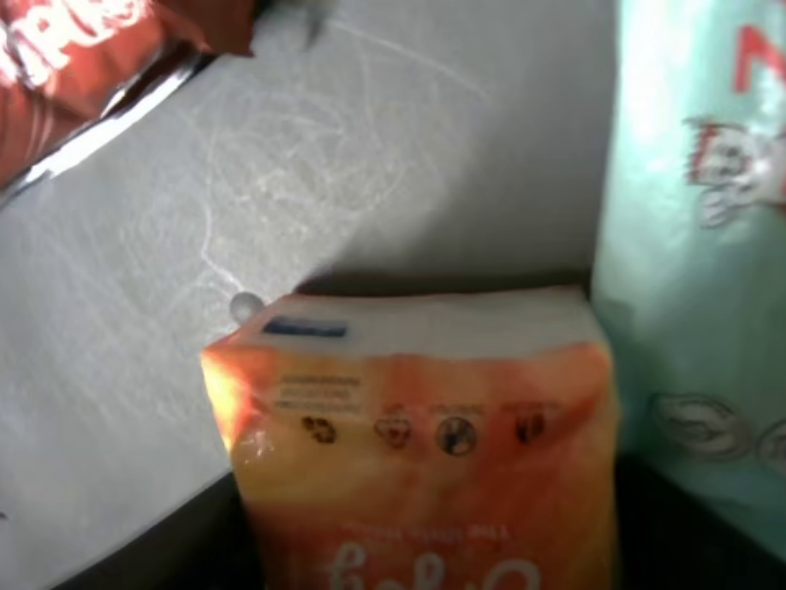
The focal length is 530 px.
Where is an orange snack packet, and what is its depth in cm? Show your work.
Pixel: (416, 410)
Edge pixels: (223, 439), (614, 439)
Apparent size = 614 - 223 = 391 px
True size ≈ 5.0 cm
Depth = focal length * true size / apparent size = 530 * 5.0 / 391 = 6.8 cm
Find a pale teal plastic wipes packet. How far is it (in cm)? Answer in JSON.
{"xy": [776, 279], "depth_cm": 6.7}
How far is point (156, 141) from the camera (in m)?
0.084
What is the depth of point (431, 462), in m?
0.064
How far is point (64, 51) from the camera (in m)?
0.062
